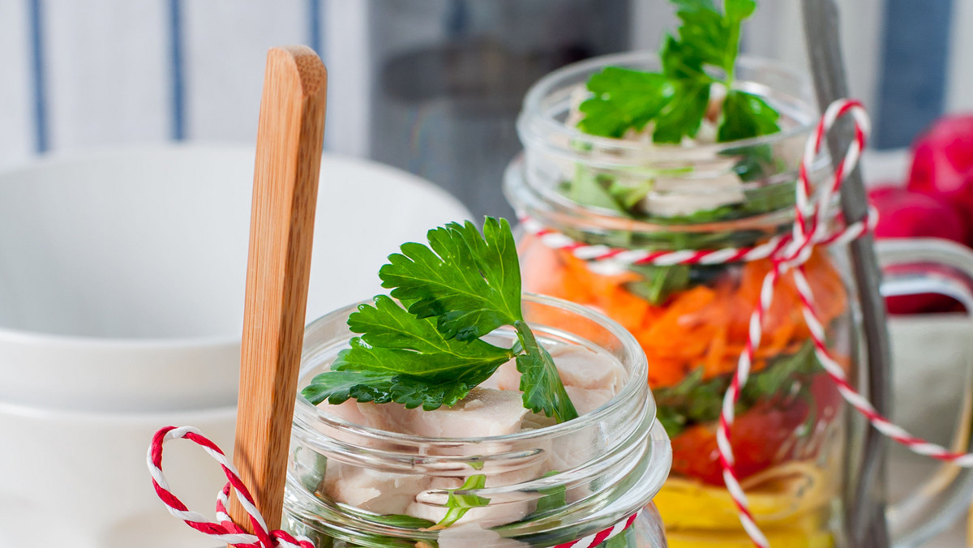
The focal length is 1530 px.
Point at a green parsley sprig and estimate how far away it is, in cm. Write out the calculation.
Position in the image: (443, 328)
Edges: (302, 392), (520, 299)
Apparent size = √((520 − 302)² + (392 − 299)²) = 237 px
True size ≈ 5.1 cm
Depth = focal length × true size / apparent size = 1530 × 5.1 / 237 = 32.9 cm
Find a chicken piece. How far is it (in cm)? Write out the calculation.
Position in the image: (457, 416)
Edges: (366, 413), (527, 412)
Apparent size = √((527 − 366)² + (413 − 412)²) = 161 px
True size ≈ 3.3 cm
Depth = focal length × true size / apparent size = 1530 × 3.3 / 161 = 31.4 cm
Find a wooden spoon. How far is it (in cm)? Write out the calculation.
Position in the image: (276, 271)
Edges: (249, 528), (296, 46)
Apparent size = √((296 − 249)² + (528 − 46)²) = 484 px
True size ≈ 9.3 cm
Depth = focal length × true size / apparent size = 1530 × 9.3 / 484 = 29.4 cm
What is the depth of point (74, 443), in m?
0.37
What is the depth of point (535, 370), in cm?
31.4
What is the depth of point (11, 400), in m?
0.37
